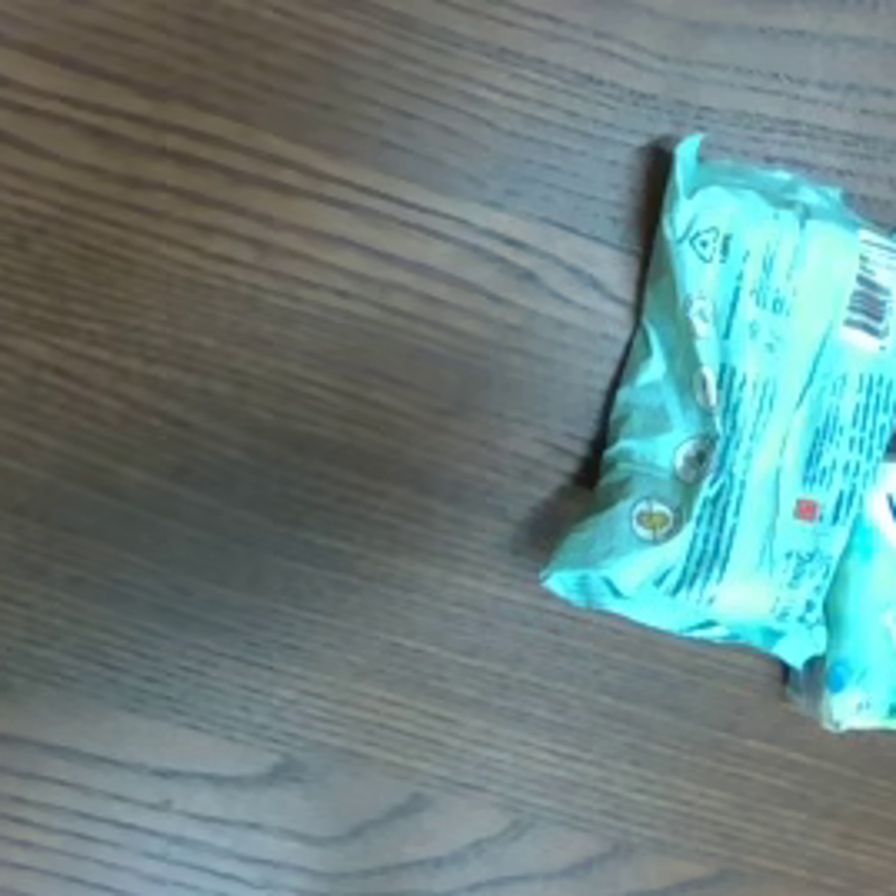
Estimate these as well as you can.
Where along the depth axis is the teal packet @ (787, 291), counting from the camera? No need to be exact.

27 centimetres

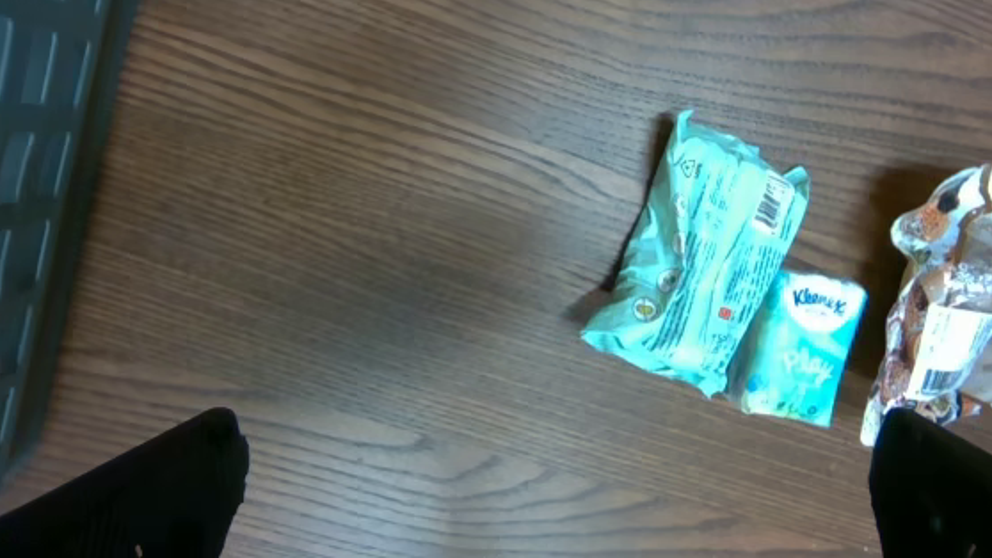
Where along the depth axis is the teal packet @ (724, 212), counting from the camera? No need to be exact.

27 centimetres

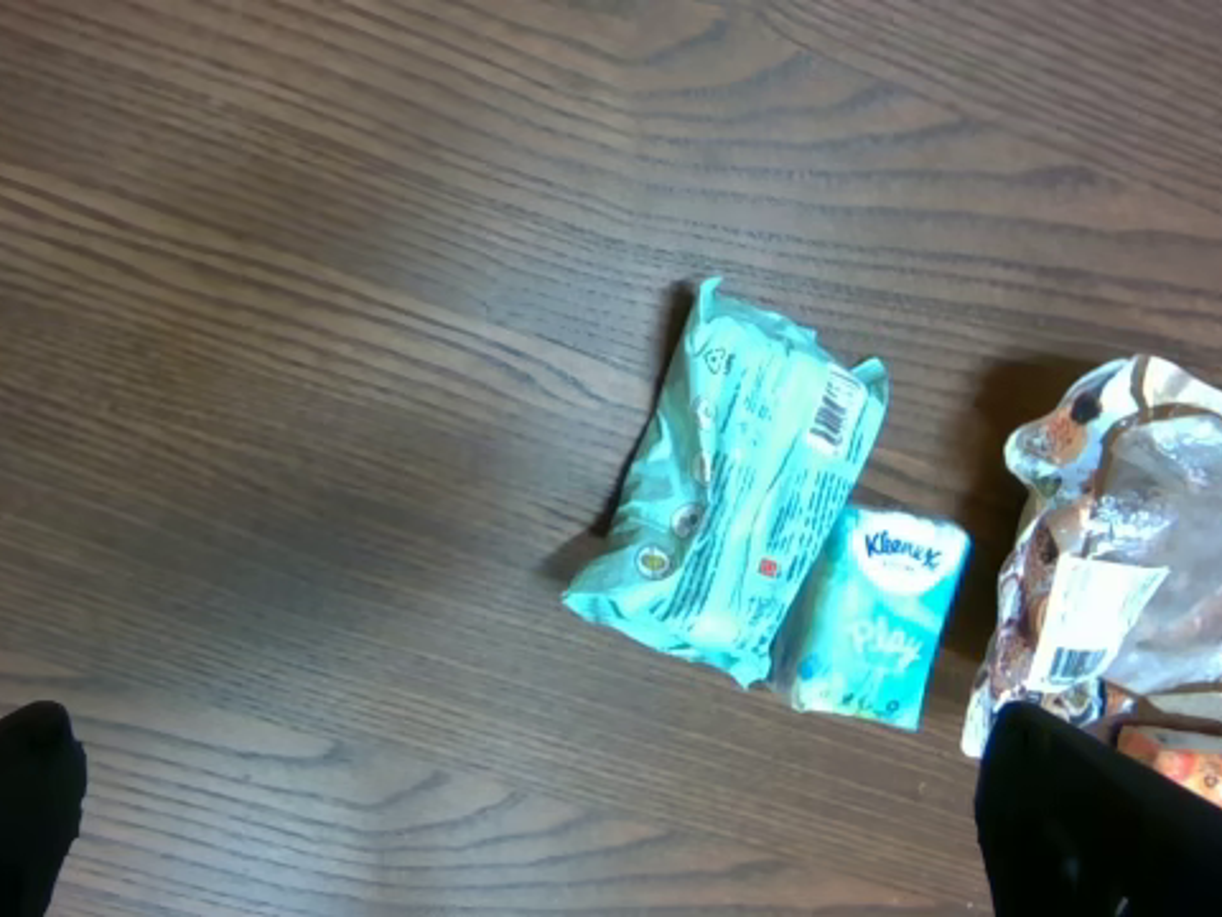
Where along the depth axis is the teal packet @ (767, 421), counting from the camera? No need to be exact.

27 centimetres

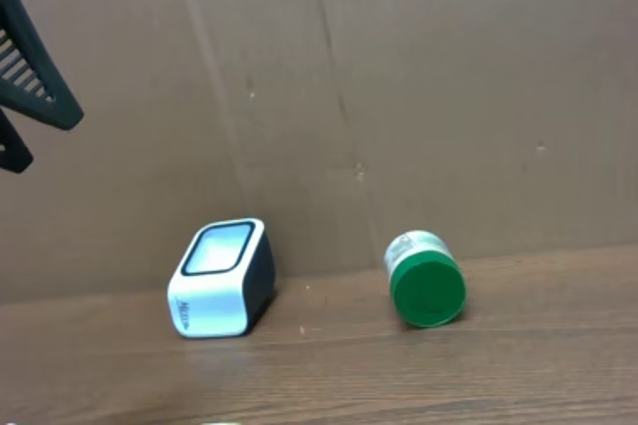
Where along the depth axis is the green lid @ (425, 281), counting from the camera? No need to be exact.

48 centimetres

